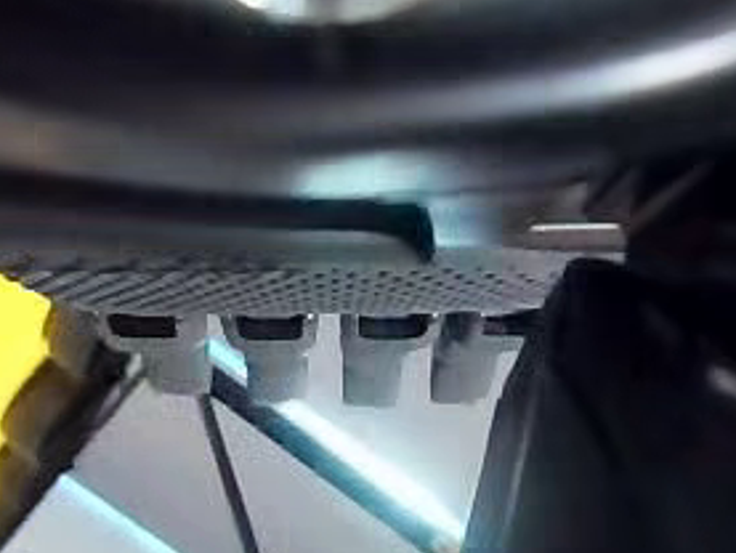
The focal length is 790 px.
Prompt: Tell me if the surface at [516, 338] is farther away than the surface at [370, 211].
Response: yep

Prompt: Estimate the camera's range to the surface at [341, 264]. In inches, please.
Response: 2.9

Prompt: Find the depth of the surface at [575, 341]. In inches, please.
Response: 2.4

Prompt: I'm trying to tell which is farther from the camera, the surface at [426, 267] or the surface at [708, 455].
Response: surface at [426, 267]

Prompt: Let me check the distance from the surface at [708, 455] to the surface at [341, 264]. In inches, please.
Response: 1.4

